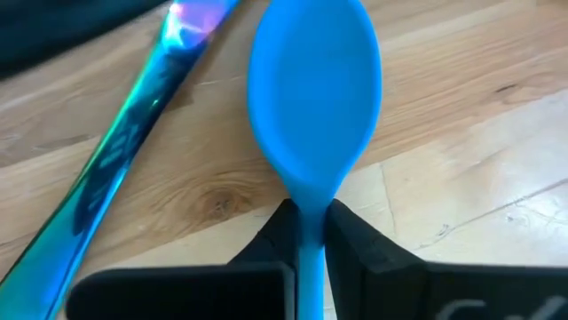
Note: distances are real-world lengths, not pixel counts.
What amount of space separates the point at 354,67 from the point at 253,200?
2.09 inches

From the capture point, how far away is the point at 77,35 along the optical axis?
7.5 cm

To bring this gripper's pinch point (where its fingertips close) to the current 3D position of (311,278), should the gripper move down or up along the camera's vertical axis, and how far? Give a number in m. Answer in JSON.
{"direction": "down", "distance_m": 0.021}

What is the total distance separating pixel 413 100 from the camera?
0.098 m

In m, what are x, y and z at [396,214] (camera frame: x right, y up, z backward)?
(0.042, -0.020, -0.109)

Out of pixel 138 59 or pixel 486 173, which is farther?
pixel 486 173

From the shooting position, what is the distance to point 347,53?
8.6 cm

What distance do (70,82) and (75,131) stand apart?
13 mm

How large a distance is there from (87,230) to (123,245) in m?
0.012

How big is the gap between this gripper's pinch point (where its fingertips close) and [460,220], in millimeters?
61

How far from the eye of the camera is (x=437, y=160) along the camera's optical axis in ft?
0.348

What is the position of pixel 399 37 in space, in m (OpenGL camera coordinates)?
(0.036, 0.040, -0.092)

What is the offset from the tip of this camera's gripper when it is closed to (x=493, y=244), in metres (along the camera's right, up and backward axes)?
(0.079, -0.016, -0.013)

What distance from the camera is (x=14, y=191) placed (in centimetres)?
8.1

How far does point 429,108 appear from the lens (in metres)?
0.100

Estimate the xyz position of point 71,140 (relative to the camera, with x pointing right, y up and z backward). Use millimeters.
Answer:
(-61, 6, -81)

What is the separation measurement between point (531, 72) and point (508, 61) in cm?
1.2

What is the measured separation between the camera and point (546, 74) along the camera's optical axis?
0.347 feet

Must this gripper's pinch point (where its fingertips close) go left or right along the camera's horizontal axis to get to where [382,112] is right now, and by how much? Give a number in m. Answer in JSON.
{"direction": "right", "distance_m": 0.023}

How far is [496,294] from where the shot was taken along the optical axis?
3.6cm

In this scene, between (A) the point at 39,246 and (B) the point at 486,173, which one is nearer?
(A) the point at 39,246

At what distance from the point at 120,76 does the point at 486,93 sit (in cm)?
12.1

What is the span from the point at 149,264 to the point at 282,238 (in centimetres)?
5.2

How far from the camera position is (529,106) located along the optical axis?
10.8 centimetres
